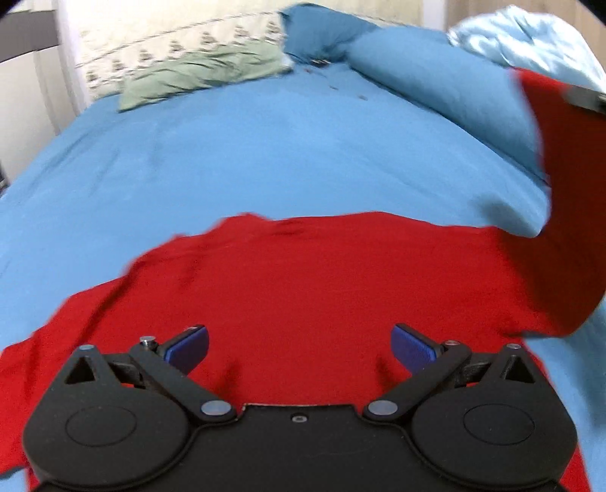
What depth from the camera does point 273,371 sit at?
6.84 inches

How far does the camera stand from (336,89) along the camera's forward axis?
2.237 ft

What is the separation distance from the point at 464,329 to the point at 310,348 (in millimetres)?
121

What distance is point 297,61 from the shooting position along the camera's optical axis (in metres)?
1.001

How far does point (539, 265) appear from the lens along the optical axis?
22.2 cm

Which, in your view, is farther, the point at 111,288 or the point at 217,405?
the point at 111,288

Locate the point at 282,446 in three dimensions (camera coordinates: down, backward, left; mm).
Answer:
(39, -49, 4)

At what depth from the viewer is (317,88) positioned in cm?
68.9

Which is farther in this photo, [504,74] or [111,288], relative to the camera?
[504,74]

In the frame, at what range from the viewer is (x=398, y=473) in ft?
0.130

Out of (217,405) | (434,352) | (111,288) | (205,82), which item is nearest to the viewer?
(217,405)

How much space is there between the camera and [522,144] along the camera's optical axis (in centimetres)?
32.5

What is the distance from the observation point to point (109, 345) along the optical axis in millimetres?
186

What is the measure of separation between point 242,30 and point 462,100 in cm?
108.5

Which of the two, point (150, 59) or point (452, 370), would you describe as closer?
point (452, 370)

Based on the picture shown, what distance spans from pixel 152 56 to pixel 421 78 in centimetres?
118.0

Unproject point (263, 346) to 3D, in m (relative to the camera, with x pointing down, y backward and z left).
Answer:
(0.059, -0.187, 0.025)

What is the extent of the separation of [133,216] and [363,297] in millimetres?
289

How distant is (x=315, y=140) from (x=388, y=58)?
485 mm

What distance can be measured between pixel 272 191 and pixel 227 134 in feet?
0.740

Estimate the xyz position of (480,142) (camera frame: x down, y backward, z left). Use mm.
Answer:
(-223, -416, -344)

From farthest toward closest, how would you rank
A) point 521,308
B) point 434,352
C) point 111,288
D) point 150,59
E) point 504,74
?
point 150,59
point 504,74
point 111,288
point 521,308
point 434,352

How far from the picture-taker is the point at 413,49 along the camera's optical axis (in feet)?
1.752
